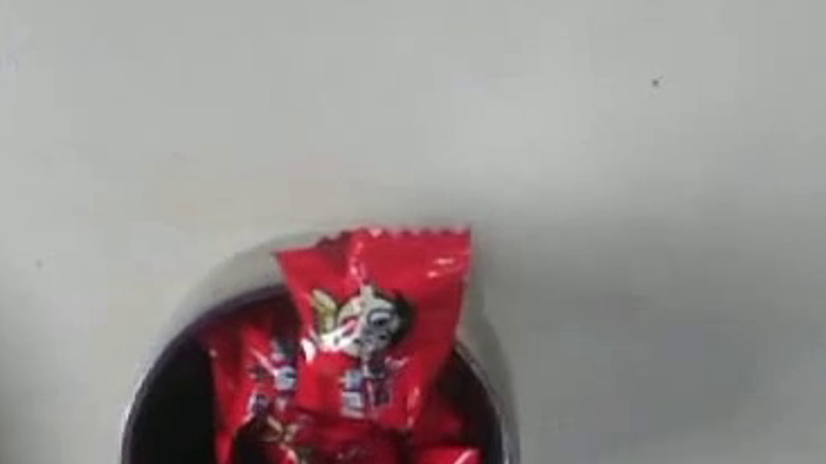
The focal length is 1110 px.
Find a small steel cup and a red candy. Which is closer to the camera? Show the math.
Small steel cup: at (167, 458), depth ≈ 19.4 cm
Red candy: at (379, 296), depth ≈ 16.5 cm
Depths: 16.5 < 19.4
Answer: red candy
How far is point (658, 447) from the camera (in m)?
0.26
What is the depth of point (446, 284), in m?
0.16
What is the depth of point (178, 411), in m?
0.19
